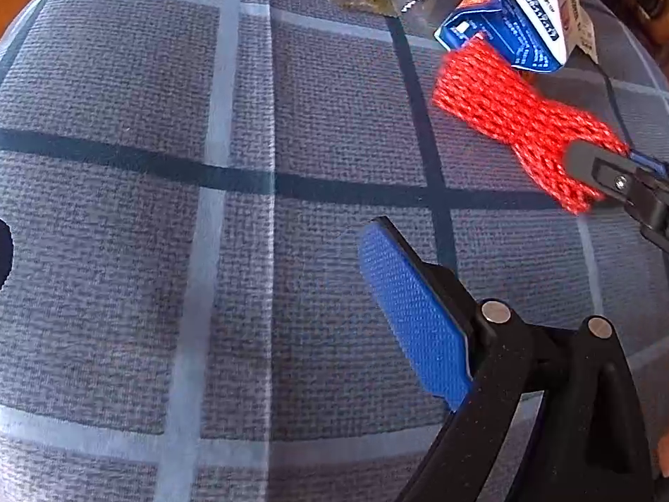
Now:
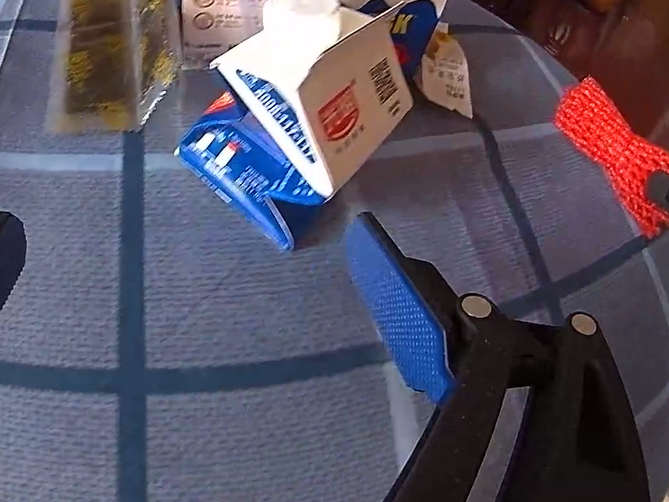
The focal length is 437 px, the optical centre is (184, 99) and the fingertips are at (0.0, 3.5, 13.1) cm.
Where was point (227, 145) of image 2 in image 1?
[479, 32]
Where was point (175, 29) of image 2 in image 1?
out of view
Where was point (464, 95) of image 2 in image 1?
[592, 47]
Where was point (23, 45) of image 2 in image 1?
out of view
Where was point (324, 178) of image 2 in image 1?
[562, 51]
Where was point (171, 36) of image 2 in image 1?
out of view
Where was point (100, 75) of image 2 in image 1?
out of view
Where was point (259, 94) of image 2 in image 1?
out of view
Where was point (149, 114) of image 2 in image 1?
[412, 4]
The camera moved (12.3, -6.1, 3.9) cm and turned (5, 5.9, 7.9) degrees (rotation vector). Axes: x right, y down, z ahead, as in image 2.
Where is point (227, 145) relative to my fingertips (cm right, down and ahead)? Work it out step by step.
Match in image 1: (479, 32)
Lens distortion: too large to triangulate
Depth ≈ 18.8 cm
Right of the camera = (x - centre x) · depth / focal length = (227 - 184) · 18.8 / 437 = 1.8 cm
Down from the camera = (y - centre y) · depth / focal length = (145 - 99) · 18.8 / 437 = 2.0 cm
Offset = (right, down, depth) - fingertips = (1.8, 2.0, 18.8) - (0.0, 3.5, 13.1) = (1.8, -1.5, 5.7) cm
If I closed now, would that point be between the fingertips? no
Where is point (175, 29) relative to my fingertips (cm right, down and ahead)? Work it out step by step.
Match in image 1: out of view, so can't triangulate
Depth ≈ 20.8 cm
Right of the camera = (x - centre x) · depth / focal length = (175 - 184) · 20.8 / 437 = -0.4 cm
Down from the camera = (y - centre y) · depth / focal length = (29 - 99) · 20.8 / 437 = -3.3 cm
Offset = (right, down, depth) - fingertips = (-0.4, -3.3, 20.8) - (0.0, 3.5, 13.1) = (-0.4, -6.8, 7.7) cm
If I closed now, would that point be between the fingertips? no
